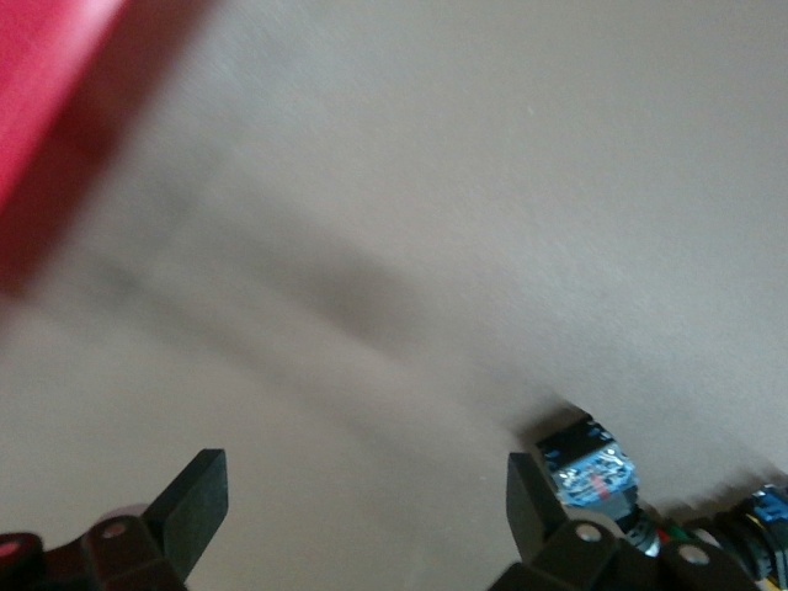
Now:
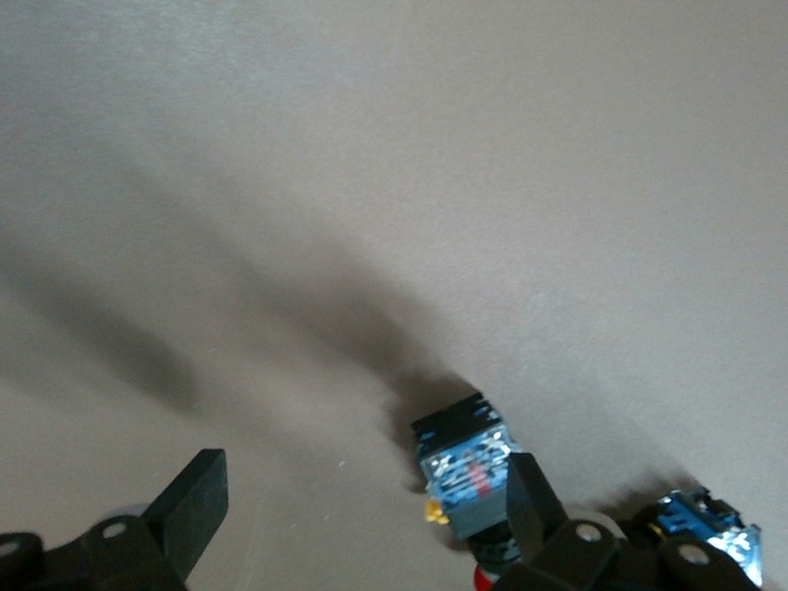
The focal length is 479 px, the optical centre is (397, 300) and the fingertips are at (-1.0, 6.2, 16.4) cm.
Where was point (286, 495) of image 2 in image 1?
[439, 504]
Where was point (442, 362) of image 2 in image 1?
[557, 394]
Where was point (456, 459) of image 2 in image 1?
[580, 472]
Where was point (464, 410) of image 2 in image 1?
[580, 431]
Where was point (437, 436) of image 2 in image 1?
[562, 455]
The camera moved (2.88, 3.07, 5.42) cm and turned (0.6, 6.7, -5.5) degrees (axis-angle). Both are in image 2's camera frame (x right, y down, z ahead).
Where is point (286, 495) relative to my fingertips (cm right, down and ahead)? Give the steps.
Same point in image 1: (439, 504)
Lens distortion: small
With the camera's turn undone = (439, 504) rotated by (-0.6, -6.7, 5.5) degrees = (363, 510)
Disparity in x = 363 - 286 = 77 px
Pixels from centre = 363 - 397 = -34 px
Depth = (focal length * move right - pixels from centre * move ahead) / disparity = (479 * 2.88 - (-34) * 5.42) / 77 = (1379.52 - (-184.28)) / 77 = 1563.8 / 77 = 20.3 cm
Right of the camera = (x - centre x) * depth / focal length = (286 - 397) * 20.3 / 479 = -4.7 cm
Down from the camera = (y - centre y) * depth / focal length = (495 - 300) * 20.3 / 479 = 8.3 cm
From the fingertips = (right, down, depth) - fingertips = (-4.7, 8.3, 20.3) - (-1.0, 6.2, 16.4) = (-3.7, 2.1, 3.9) cm
If I closed now, would that point be between the fingertips? no
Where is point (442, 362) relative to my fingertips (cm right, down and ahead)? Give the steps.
Same point in image 1: (557, 394)
Lens distortion: small
With the camera's turn undone = (557, 394) rotated by (-0.6, -6.7, 5.5) degrees = (488, 408)
Disparity in x = 488 - 442 = 46 px
Pixels from centre = 488 - 397 = 91 px
Depth = (focal length * move right - pixels from centre * move ahead) / disparity = (479 * 2.88 - 91 * 5.42) / 46 = (1379.52 - 493.22) / 46 = 886.3 / 46 = 19.3 cm
Right of the camera = (x - centre x) * depth / focal length = (442 - 397) * 19.3 / 479 = 1.8 cm
Down from the camera = (y - centre y) * depth / focal length = (362 - 300) * 19.3 / 479 = 2.5 cm
From the fingertips = (right, down, depth) - fingertips = (1.8, 2.5, 19.3) - (-1.0, 6.2, 16.4) = (2.8, -3.7, 2.9) cm
If I closed now, would that point be between the fingertips? no
